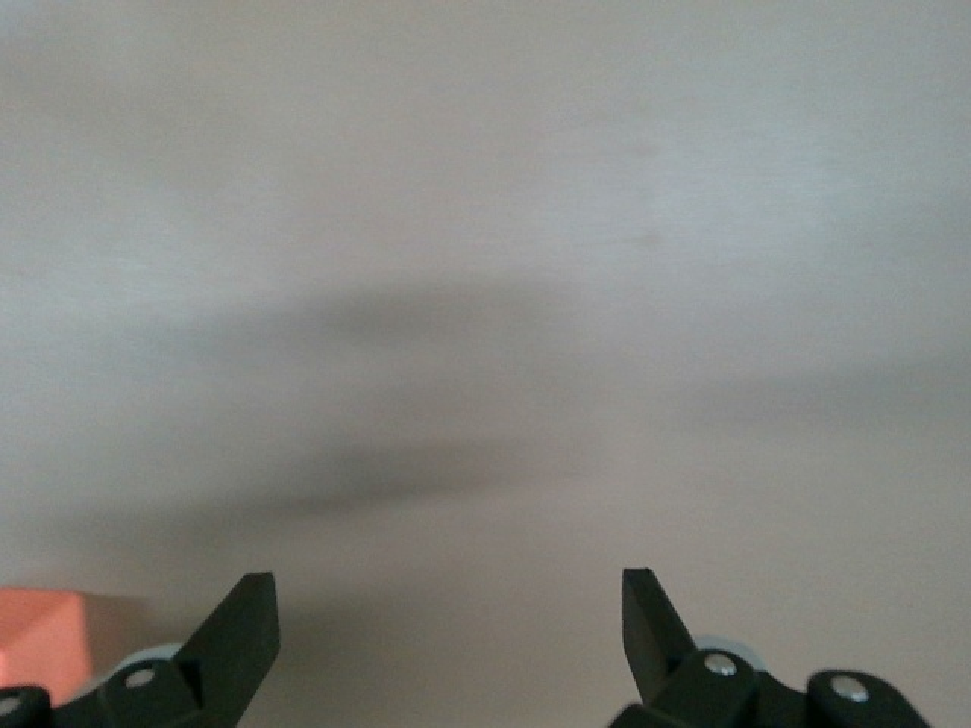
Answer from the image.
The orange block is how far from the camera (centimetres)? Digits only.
37.2
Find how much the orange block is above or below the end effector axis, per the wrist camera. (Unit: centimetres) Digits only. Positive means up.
-14.6
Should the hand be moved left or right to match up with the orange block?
left
